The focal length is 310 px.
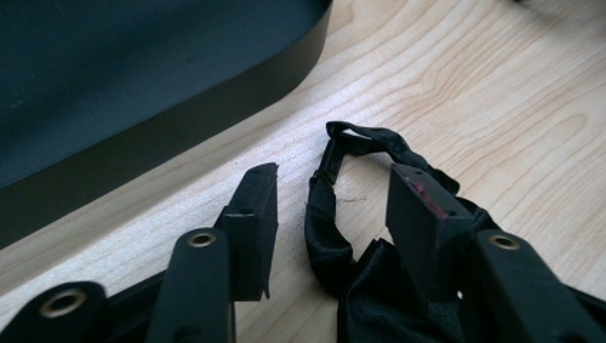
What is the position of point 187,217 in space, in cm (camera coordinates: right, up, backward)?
(-4.4, -1.8, -11.9)

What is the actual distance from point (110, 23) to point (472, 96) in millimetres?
189

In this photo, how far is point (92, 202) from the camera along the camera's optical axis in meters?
0.118

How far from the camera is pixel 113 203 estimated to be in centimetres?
11.8

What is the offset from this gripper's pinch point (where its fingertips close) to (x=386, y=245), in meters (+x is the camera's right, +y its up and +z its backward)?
(0.017, -0.016, 0.015)

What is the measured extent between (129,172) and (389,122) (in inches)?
4.49

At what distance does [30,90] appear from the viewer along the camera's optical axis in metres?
0.134

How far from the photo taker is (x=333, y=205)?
0.401 ft

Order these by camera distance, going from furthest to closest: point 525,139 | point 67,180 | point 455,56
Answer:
point 455,56 → point 525,139 → point 67,180

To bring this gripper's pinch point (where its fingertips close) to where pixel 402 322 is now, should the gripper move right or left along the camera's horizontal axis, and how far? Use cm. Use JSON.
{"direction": "right", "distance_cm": 1.9}

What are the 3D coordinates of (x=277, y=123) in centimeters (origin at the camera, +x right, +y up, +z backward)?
(-1.2, 2.2, -14.2)

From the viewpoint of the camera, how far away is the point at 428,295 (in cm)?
7.5

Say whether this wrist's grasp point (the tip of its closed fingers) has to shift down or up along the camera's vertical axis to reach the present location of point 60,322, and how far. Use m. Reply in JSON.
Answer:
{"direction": "down", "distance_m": 0.017}

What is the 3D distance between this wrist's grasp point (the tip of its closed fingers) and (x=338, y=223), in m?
0.017

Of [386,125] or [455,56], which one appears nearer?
[386,125]

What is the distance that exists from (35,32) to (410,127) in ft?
0.611

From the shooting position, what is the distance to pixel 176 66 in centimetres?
14.8

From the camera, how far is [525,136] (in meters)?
0.152

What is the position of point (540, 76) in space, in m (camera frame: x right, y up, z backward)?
(0.133, 0.053, -0.172)

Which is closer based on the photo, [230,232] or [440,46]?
[230,232]

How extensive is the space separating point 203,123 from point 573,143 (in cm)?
17.6

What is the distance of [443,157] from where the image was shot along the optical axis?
5.58 inches

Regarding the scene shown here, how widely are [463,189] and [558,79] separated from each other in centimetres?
10.1

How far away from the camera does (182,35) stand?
15.7cm

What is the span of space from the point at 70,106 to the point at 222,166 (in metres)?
0.071

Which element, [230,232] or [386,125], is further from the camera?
[386,125]

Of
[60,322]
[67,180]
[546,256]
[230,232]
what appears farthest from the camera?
[546,256]
